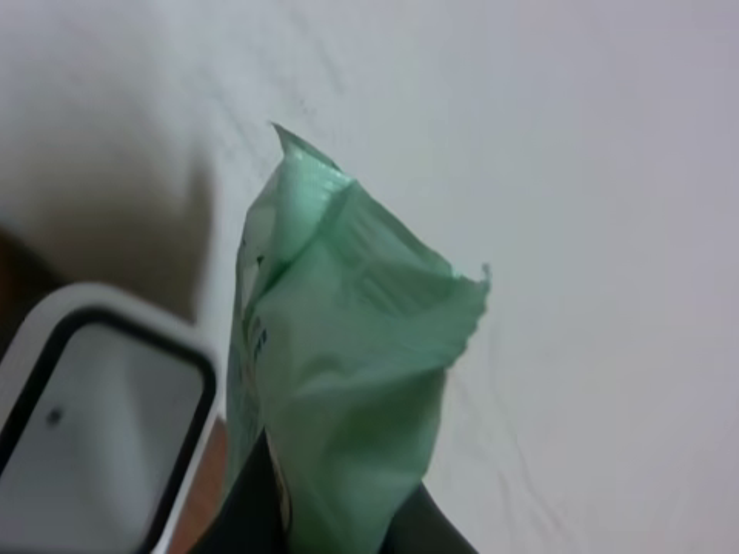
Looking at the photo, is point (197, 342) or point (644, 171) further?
point (197, 342)

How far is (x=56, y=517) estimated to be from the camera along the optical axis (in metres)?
0.155

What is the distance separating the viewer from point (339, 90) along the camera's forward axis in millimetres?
163

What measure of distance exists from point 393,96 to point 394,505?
0.433 feet

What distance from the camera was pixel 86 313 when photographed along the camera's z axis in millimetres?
161

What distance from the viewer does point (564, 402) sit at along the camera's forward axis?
25.8 cm

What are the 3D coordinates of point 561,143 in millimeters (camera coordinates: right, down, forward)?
(61, -43, 168)

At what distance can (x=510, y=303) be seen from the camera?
0.216m

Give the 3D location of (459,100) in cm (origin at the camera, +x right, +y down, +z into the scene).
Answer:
(2.8, -5.6, 16.2)

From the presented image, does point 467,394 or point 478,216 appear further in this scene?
point 467,394

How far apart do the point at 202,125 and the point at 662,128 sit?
0.152 m

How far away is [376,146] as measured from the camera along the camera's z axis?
17.5cm

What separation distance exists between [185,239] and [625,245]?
0.579ft

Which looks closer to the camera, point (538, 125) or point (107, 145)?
point (538, 125)

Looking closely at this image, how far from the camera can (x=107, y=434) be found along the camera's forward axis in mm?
170

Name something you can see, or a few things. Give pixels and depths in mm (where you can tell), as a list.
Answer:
- light wall [628,216]: 184 mm
- scanner [59,439]: 156 mm
- pale green packet [344,354]

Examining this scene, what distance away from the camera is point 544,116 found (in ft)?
0.534

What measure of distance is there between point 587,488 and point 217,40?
312 mm
